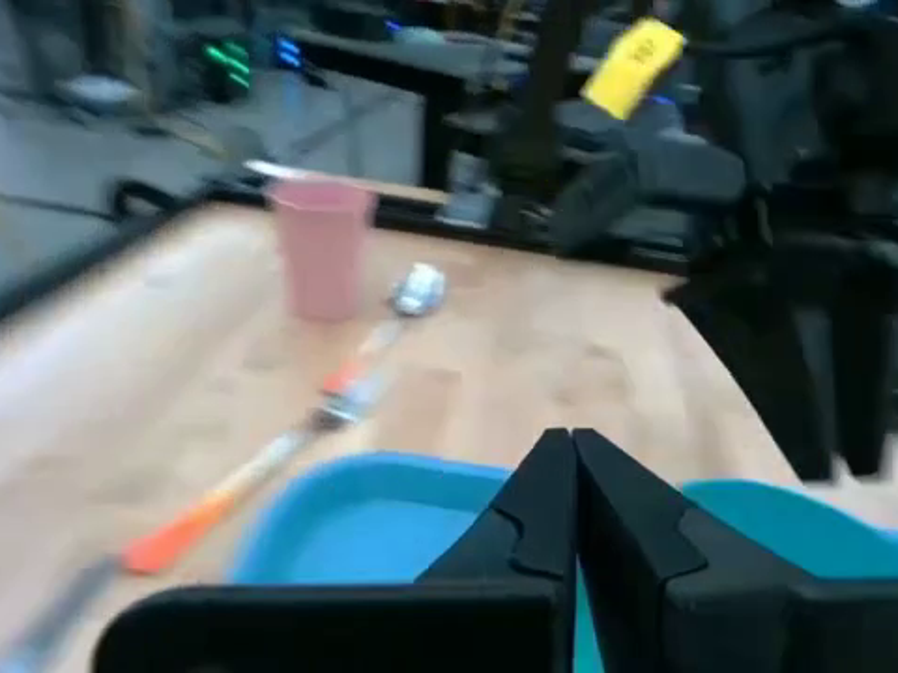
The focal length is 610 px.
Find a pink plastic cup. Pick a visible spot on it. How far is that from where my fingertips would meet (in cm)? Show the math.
Where the fingertips would meet: pixel (563, 448), depth: about 11.0 cm
Pink plastic cup: pixel (322, 292), depth: about 52.0 cm
Forward = object depth - fingertip depth = 52.0 - 11.0 = 41.0 cm
Right of the fingertips: about -16.9 cm
Down from the fingertips: about -6.2 cm
Straight-line distance = sqrt(forward^2 + right^2 + down^2) = sqrt(41.0^2 + (-16.9)^2 + (-6.2)^2) = 44.8 cm
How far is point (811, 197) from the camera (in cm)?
19.5
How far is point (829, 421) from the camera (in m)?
0.199
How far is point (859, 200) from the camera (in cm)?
20.0
